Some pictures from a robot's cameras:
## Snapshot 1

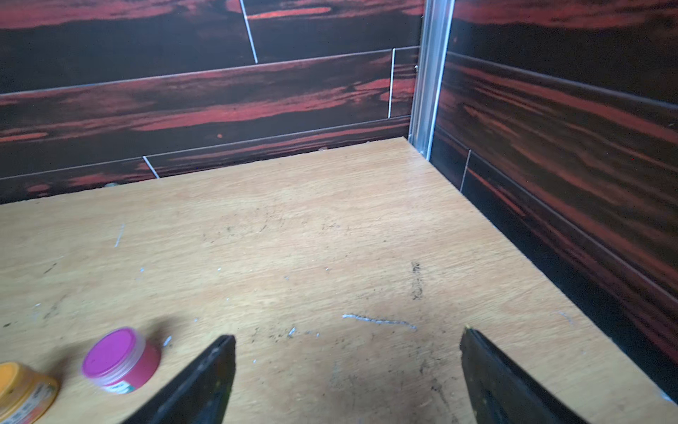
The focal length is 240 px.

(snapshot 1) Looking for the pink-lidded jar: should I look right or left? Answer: left
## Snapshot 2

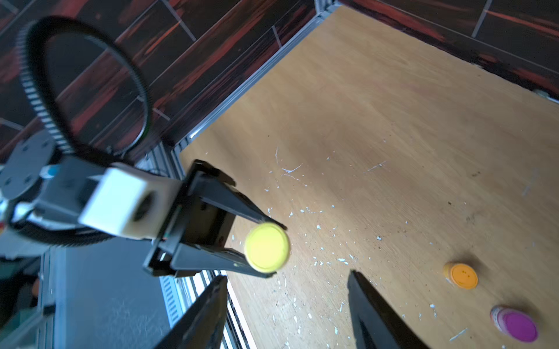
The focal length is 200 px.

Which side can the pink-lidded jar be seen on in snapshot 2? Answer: right
